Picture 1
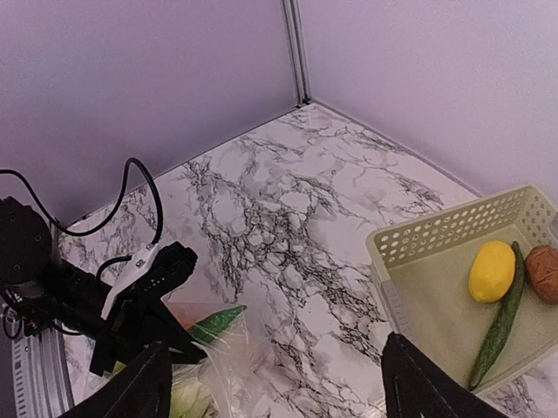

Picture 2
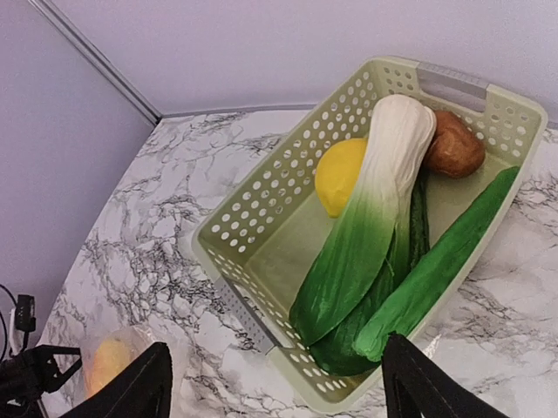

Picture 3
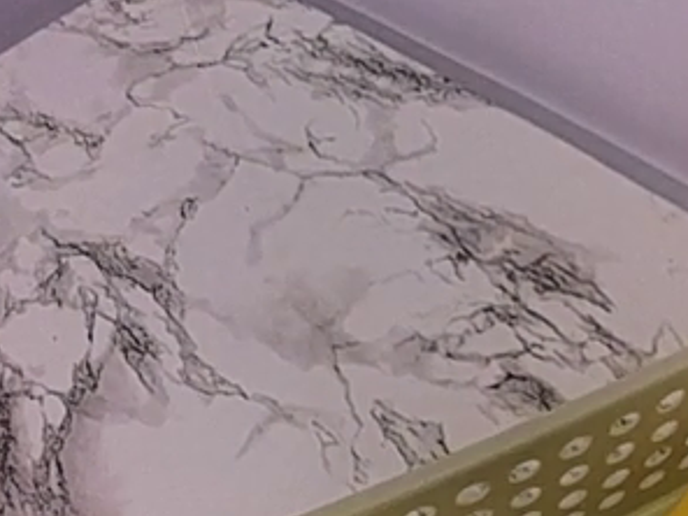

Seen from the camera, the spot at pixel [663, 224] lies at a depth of 13.0 in.
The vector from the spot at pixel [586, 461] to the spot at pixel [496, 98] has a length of 9.5 in.
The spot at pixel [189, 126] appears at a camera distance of 16.9 in.
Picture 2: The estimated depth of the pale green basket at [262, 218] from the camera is 12.7 in.
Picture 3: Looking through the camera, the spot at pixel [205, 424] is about 12.0 in away.
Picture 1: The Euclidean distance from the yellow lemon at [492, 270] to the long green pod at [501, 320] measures 2.5 in.
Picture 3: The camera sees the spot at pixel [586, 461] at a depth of 8.1 in.
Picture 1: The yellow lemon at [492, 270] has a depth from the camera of 11.0 in.
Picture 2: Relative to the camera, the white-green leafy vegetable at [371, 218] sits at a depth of 8.6 in.
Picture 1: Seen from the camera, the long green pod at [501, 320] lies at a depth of 10.3 in.
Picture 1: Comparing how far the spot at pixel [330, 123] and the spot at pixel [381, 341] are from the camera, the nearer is the spot at pixel [381, 341].
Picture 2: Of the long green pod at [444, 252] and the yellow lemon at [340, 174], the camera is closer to the long green pod.
